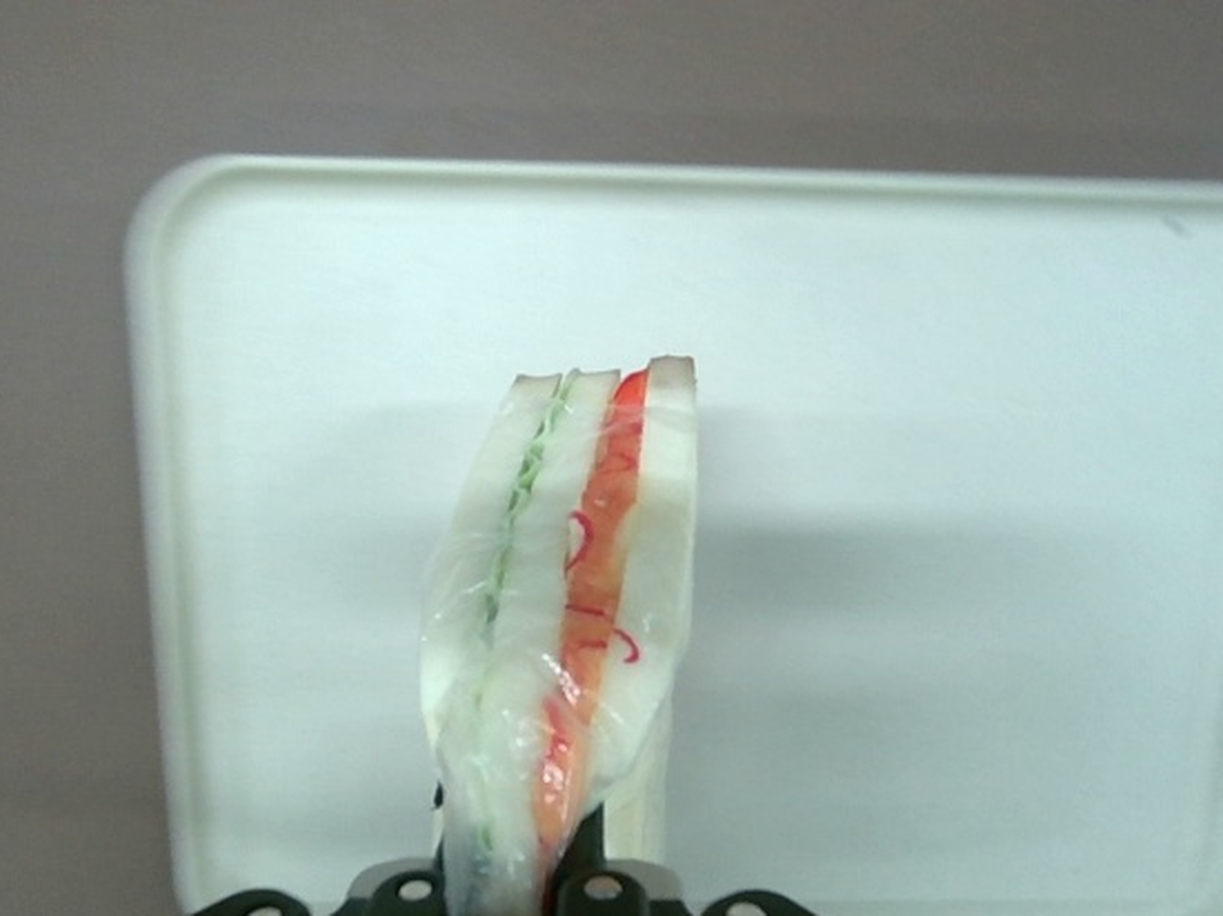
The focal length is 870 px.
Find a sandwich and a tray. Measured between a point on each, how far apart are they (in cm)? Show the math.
Sandwich: pixel (561, 645), depth ~ 13.6 cm
Tray: pixel (1039, 445), depth ~ 28.4 cm
Gap in the image plane ~ 15.9 cm
Depth gap = 28.4 - 13.6 = 14.8 cm
Distance = sqrt(gap in the image plane**2 + depth gap**2) = sqrt(15.9**2 + 14.8**2) = 21.7 cm
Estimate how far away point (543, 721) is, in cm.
12.8
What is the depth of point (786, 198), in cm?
26.8
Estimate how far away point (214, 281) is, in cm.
26.6
